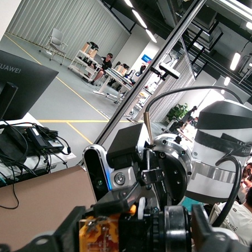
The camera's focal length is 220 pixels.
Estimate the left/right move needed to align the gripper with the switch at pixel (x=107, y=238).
1.7cm left

